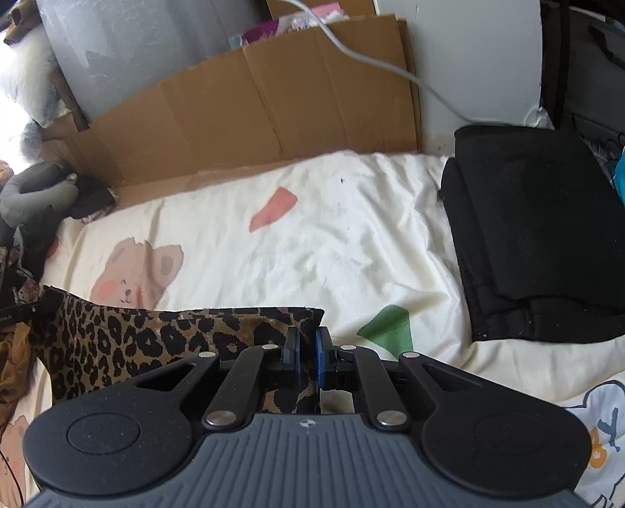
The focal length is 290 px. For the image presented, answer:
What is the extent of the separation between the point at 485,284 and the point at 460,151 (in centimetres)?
19.0

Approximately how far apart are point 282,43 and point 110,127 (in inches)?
19.42

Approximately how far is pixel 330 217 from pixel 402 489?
1.029 feet

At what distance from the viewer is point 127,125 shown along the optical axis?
0.51 metres

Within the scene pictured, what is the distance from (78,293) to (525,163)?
0.70 meters

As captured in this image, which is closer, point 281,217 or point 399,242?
point 399,242

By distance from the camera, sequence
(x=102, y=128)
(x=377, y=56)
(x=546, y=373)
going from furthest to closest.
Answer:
(x=102, y=128) → (x=377, y=56) → (x=546, y=373)

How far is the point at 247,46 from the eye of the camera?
328 millimetres

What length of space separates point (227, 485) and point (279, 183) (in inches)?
15.86

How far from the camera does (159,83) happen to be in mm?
417

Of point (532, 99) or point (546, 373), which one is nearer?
point (546, 373)

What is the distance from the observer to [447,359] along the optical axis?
0.19 metres

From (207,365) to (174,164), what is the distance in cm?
61.4

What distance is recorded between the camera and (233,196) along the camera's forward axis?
0.43 meters

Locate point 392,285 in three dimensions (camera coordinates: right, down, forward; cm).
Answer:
(7.4, 1.7, 25.4)

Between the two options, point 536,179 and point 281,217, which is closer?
point 536,179

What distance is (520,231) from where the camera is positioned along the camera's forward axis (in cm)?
21.8

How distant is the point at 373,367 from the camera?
0.279 ft

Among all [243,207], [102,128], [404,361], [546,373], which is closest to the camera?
[404,361]

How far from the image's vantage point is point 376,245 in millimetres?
289

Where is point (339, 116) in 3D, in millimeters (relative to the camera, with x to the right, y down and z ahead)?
(43, -222, 390)

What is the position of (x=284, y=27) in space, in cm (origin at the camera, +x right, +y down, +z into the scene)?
(-4.0, -37.7, 34.3)

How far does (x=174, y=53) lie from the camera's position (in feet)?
1.33
